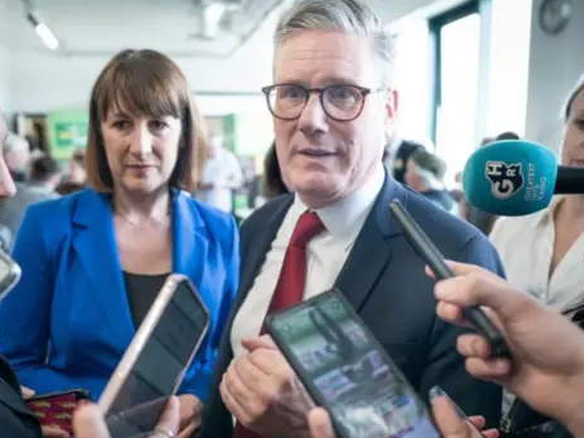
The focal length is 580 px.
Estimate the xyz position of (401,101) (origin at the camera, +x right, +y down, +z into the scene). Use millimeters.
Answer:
(241, -260, 1290)

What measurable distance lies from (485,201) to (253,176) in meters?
6.34

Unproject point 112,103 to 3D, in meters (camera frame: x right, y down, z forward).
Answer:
(-0.49, -0.31, 1.58)

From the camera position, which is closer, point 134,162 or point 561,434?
point 561,434

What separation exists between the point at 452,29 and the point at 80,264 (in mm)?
5089

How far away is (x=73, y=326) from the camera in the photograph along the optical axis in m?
1.43

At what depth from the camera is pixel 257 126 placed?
839 centimetres

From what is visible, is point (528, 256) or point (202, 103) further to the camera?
point (202, 103)

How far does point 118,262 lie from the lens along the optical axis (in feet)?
4.98

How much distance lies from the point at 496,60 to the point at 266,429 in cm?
385

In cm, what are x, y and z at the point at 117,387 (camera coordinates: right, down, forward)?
(-24, 23, 81)

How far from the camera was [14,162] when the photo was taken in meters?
4.20

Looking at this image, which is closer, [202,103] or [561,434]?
[561,434]

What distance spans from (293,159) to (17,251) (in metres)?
0.82

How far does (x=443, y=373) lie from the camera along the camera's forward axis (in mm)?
1022

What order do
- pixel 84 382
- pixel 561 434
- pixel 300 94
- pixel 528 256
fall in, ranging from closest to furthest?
pixel 561 434
pixel 300 94
pixel 84 382
pixel 528 256

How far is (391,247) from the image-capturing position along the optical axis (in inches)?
44.8

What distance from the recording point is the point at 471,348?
751mm

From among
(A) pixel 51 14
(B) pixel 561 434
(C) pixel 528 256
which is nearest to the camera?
(B) pixel 561 434

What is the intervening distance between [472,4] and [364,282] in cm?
464

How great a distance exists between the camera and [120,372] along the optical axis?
82cm

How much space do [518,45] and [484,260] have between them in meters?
3.18

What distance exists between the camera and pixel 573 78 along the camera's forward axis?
3196 mm
